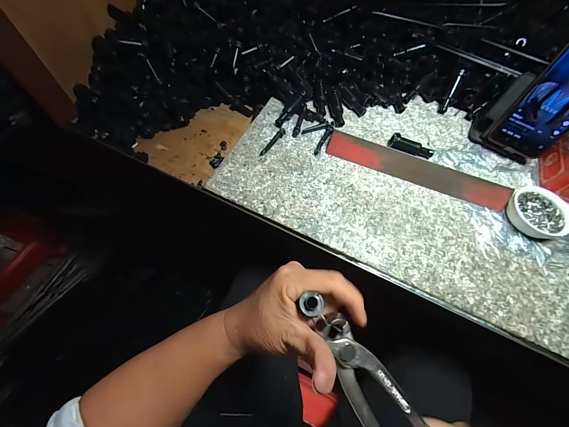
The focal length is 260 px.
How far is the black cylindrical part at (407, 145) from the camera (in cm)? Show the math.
Opposite edges: (389, 138), (433, 154)
Real size ≈ 7.1 cm
Size in the image = √((433 - 389)² + (154 - 138)²) = 47 px
Distance from the camera = focal length · real size / size in the image = 260 · 7.1 / 47 = 39.3 cm
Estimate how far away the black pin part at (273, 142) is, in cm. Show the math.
Opposite edges: (283, 128), (261, 156)
Real size ≈ 5.3 cm
Size in the image = √((283 - 261)² + (156 - 128)²) = 36 px
Distance from the camera = focal length · real size / size in the image = 260 · 5.3 / 36 = 38.3 cm
